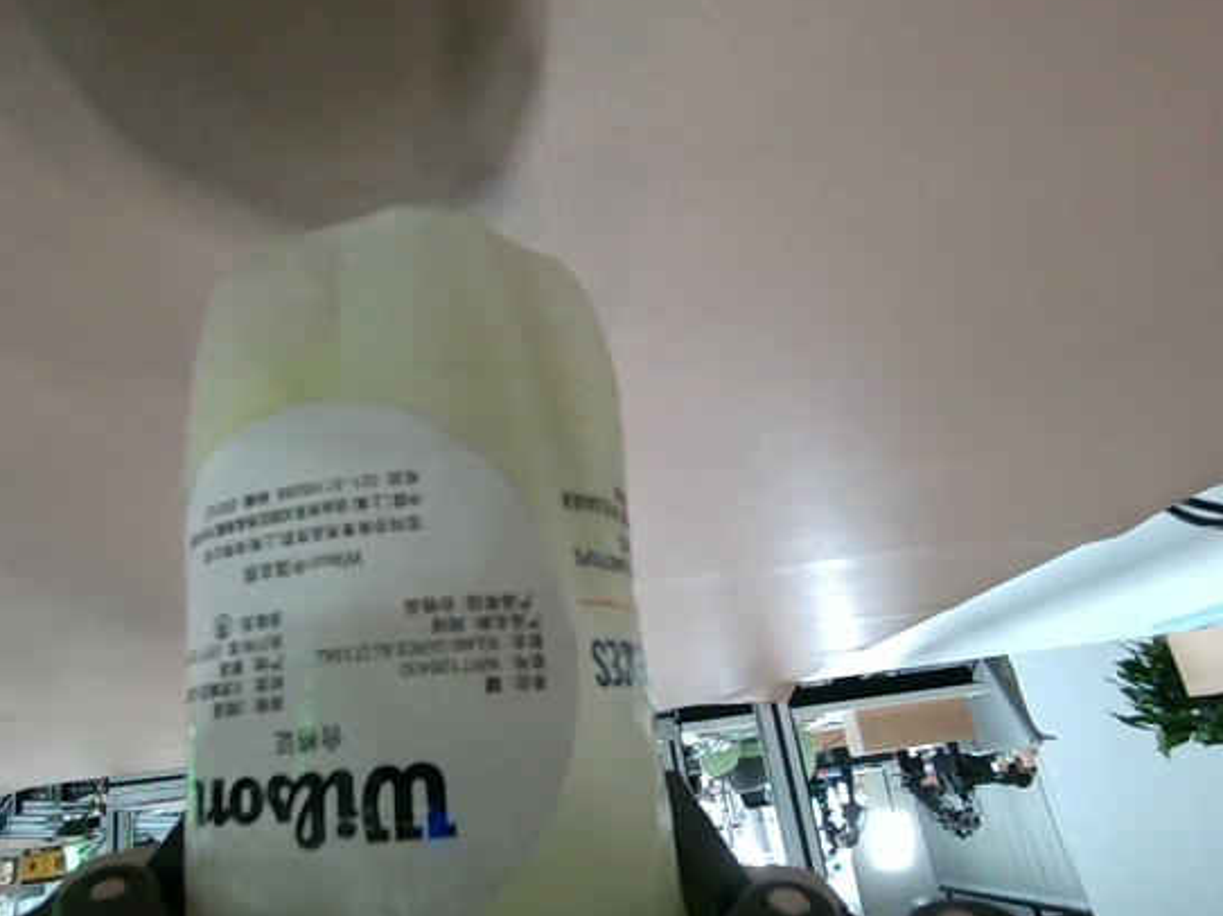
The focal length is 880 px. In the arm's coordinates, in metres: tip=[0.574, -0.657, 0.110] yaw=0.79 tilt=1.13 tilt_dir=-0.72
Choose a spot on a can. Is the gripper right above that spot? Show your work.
Can: pixel (391, 711)
Where the gripper would land: (396, 293)
Offset right in the image ~ -0.002 m
Offset up in the image ~ 0.066 m, after correcting for the viewing angle (in raw pixels, the point is below the landing spot)
Image right, in the arm's axes = (cos(yaw), sin(yaw)) = (cos(0.79), sin(0.79)) = (0.704, 0.710)
Image up, in the arm's axes = (-sin(yaw), cos(yaw)) = (-0.710, 0.704)
Move = offset right * image right + offset up * image up = -0.002 * (0.704, 0.710) + 0.066 * (-0.710, 0.704) = (-0.048, 0.045) m
Target = tip + move = (0.574, -0.657) + (-0.048, 0.045) = (0.526, -0.612) m
Length of the move = sqrt((-0.048)**2 + 0.045**2) = 0.066 m
Lined up (within 0.02 m)? 0.066 >= 0.02, so no
